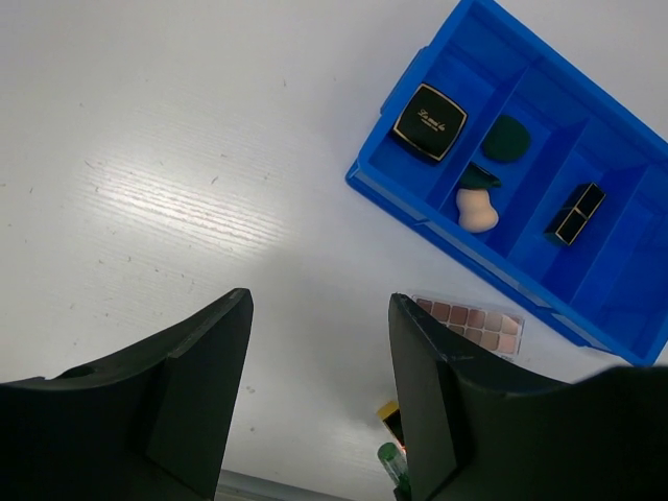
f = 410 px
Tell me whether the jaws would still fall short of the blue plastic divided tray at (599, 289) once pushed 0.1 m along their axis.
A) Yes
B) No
A
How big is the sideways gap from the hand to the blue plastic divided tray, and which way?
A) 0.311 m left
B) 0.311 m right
B
